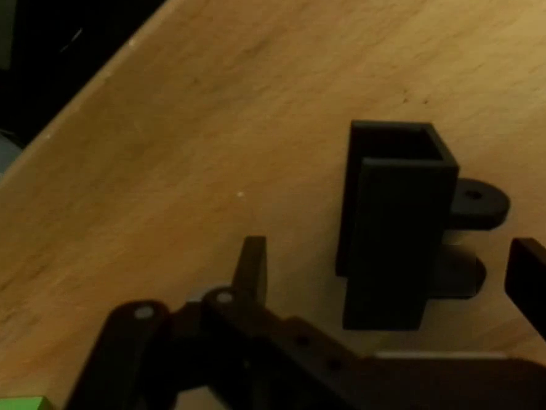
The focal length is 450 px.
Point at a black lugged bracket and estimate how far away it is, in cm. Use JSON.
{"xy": [409, 201], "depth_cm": 14.4}
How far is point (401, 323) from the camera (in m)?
0.17
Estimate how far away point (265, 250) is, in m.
0.15
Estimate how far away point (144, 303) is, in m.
0.11
